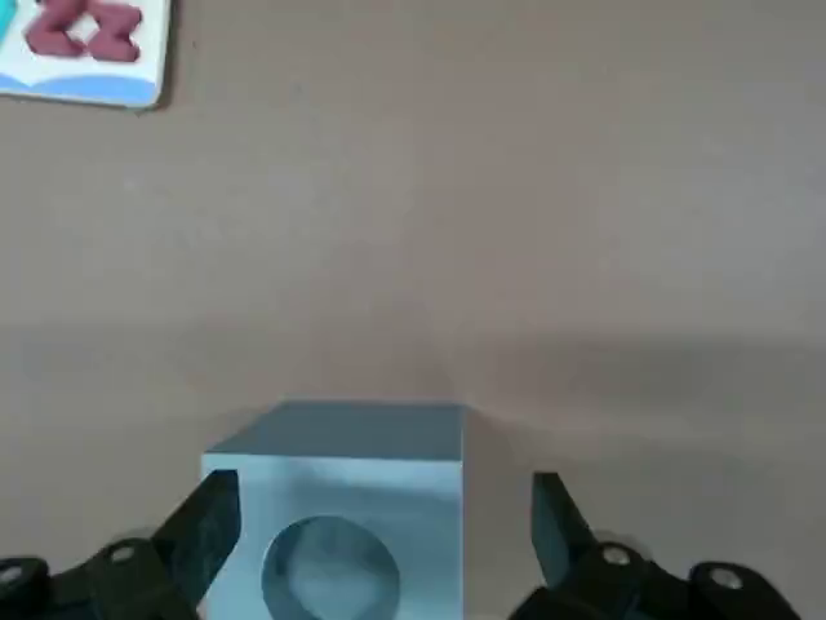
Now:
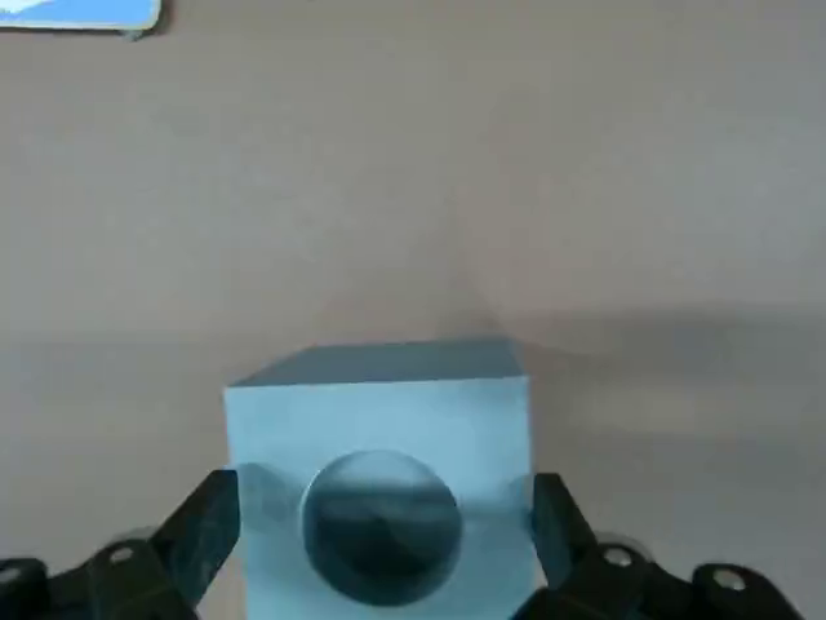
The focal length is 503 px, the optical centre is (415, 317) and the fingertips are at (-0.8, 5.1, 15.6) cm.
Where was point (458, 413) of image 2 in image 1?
[405, 494]
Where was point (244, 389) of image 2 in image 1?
[221, 455]
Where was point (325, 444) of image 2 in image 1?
[290, 507]
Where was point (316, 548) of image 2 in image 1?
[276, 597]
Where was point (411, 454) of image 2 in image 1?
[363, 524]
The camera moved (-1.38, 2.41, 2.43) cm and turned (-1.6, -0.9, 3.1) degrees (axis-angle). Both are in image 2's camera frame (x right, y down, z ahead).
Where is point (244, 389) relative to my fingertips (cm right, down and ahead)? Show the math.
In image 1: (221, 455)
Lens distortion: small
With the camera's turn undone = (221, 455) rotated by (1.6, 0.9, -3.1) degrees = (239, 449)
Shift in y = 449 - 389 = 60 px
Pixels from centre = 449 - 317 = 132 px
Depth = (focal length * move down - pixels from centre * move ahead) / shift = (503 * 2.41 - 132 * 2.43) / 60 = (1212.23 - 320.76) / 60 = 891.47 / 60 = 14.9 cm
Right of the camera = (x - centre x) * depth / focal length = (244 - 415) * 14.9 / 503 = -5.1 cm
Down from the camera = (y - centre y) * depth / focal length = (389 - 317) * 14.9 / 503 = 2.1 cm
From the fingertips = (right, down, depth) - fingertips = (-5.1, 2.1, 14.9) - (-0.8, 5.1, 15.6) = (-4.3, -3.0, -0.7) cm
Between the fingers? no
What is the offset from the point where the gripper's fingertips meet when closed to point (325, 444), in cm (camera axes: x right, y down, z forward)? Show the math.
In image 1: (290, 507)
Lens distortion: small
With the camera's turn undone = (290, 507) rotated by (1.6, 0.9, -3.1) degrees = (310, 497)
Shift in y = 497 - 444 = 53 px
Pixels from centre = 497 - 317 = 180 px
Depth = (focal length * move down - pixels from centre * move ahead) / shift = (503 * 2.41 - 180 * 2.43) / 53 = (1212.23 - 437.4) / 53 = 774.83 / 53 = 14.6 cm
Right of the camera = (x - centre x) * depth / focal length = (325 - 415) * 14.6 / 503 = -2.6 cm
Down from the camera = (y - centre y) * depth / focal length = (444 - 317) * 14.6 / 503 = 3.7 cm
From the fingertips = (right, down, depth) - fingertips = (-2.6, 3.7, 14.6) - (-0.8, 5.1, 15.6) = (-1.8, -1.4, -1.0) cm
Between the fingers? maybe
